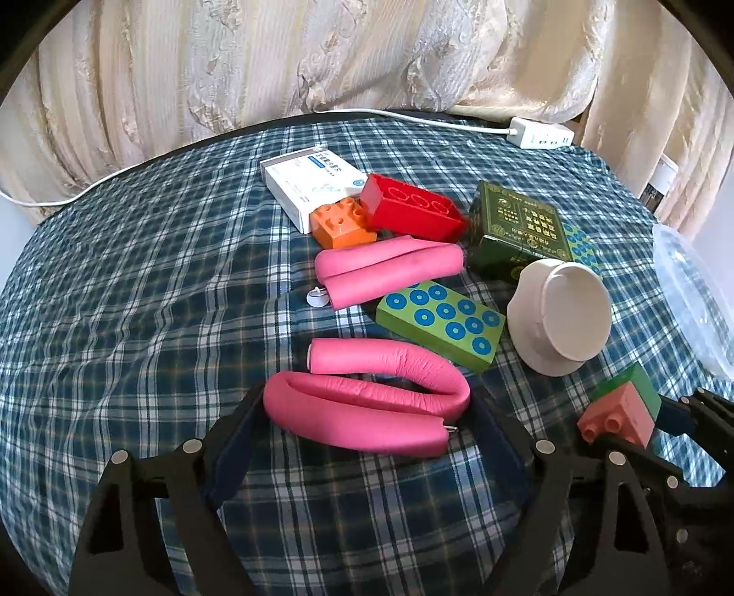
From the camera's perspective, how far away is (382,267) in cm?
13.1

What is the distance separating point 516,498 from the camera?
6.1 centimetres

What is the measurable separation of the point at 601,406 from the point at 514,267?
9.4cm

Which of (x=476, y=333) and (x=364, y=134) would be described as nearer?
(x=476, y=333)

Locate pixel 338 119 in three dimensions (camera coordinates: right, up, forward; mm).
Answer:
(-43, 275, 339)

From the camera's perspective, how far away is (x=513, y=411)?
0.386 ft

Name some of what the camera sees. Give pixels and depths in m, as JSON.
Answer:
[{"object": "dark green box", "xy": [514, 229], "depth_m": 0.147}, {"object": "white carton", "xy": [308, 184], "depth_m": 0.189}, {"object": "checked cloth", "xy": [138, 298], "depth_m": 0.150}, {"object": "white lid", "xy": [564, 317], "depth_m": 0.116}, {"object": "red brick", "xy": [413, 211], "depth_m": 0.149}, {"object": "bent pink foam tube", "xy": [367, 413], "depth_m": 0.090}]

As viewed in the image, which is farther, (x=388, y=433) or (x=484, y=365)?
(x=484, y=365)

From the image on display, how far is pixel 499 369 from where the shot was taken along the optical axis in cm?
13.0

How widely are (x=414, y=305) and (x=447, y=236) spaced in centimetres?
6.1

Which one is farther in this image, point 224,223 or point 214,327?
point 224,223

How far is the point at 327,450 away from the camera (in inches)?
4.16

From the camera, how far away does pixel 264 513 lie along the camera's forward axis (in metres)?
0.088

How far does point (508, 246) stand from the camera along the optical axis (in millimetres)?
140

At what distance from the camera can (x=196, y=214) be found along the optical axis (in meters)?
0.203

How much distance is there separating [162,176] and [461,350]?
1.280ft

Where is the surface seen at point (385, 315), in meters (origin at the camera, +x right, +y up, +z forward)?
(0.008, -0.002, 0.134)

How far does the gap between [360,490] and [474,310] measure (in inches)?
3.86
